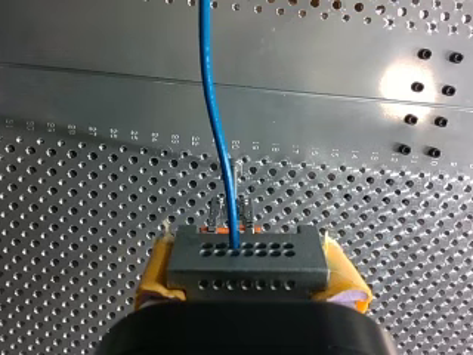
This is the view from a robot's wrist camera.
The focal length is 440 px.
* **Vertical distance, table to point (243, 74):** 0.00 m
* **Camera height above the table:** 0.43 m
